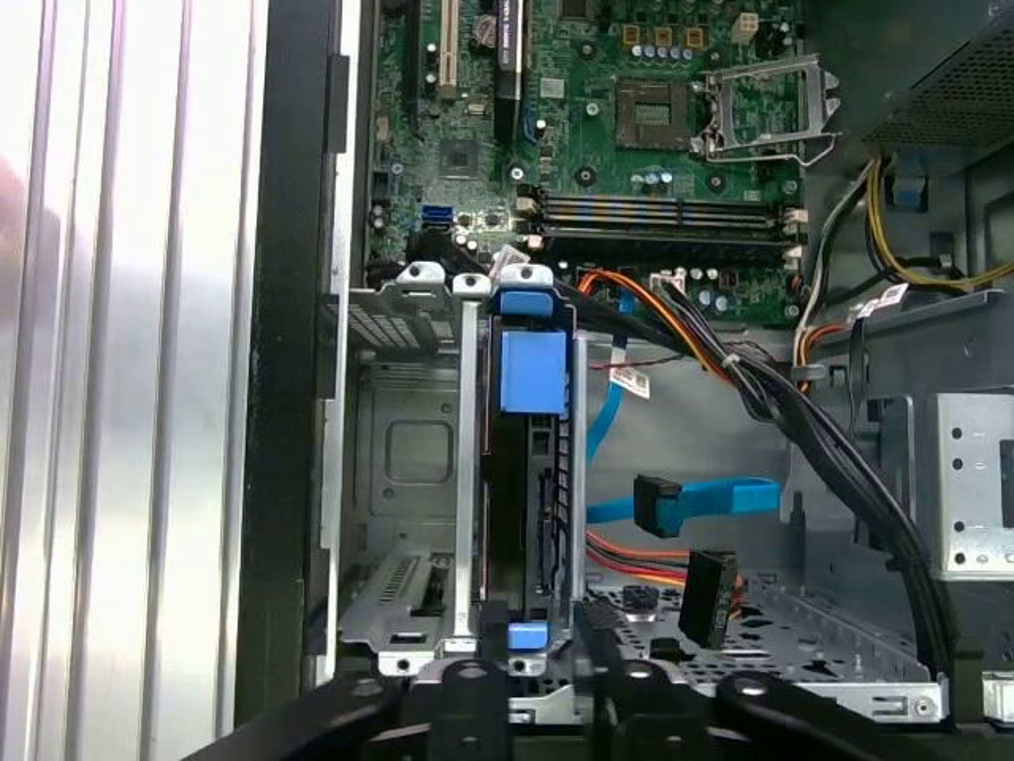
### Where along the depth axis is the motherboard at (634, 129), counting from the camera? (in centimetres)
35.5 cm.

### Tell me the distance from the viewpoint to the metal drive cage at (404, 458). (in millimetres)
352 mm.

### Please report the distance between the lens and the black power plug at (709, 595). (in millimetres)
179 mm.

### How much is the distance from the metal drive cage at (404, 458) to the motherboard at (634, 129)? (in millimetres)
227 mm.

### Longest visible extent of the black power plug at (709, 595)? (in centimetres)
2.6 cm.

